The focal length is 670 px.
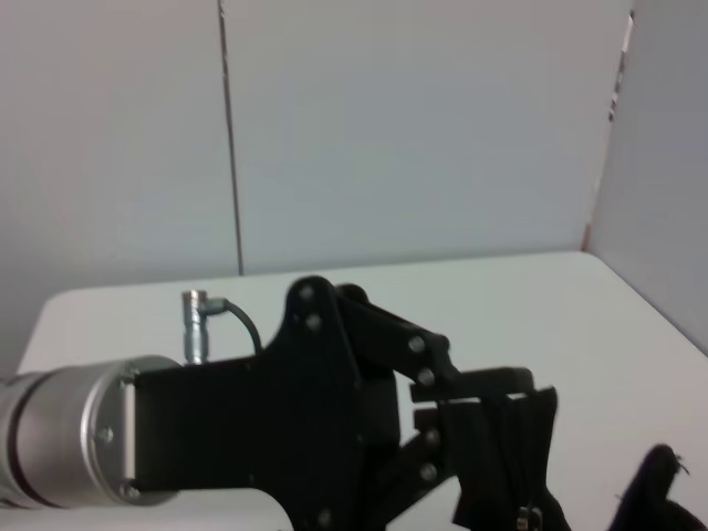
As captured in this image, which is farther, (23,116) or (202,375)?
(23,116)

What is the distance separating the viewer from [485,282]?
0.704 meters

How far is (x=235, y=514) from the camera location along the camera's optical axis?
1.404 ft

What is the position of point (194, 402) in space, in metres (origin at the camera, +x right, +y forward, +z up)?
(-0.045, 0.183, -0.037)

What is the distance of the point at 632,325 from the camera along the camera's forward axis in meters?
0.635

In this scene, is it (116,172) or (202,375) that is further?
(116,172)

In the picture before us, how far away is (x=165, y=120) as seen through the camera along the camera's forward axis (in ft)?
2.030

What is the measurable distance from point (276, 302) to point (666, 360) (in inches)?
14.20

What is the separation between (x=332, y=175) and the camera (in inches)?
26.42

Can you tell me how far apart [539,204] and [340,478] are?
61.1cm

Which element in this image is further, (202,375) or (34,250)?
(34,250)

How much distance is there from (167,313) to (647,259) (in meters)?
0.479

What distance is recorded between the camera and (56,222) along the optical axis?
0.650m

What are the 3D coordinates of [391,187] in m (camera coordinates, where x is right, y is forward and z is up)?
(0.031, 0.690, 0.083)

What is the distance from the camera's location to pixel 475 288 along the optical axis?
691 mm

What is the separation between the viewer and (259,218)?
0.678m

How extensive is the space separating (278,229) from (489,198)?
0.227 metres

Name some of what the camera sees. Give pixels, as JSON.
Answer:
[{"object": "zipper", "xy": [528, 516]}]
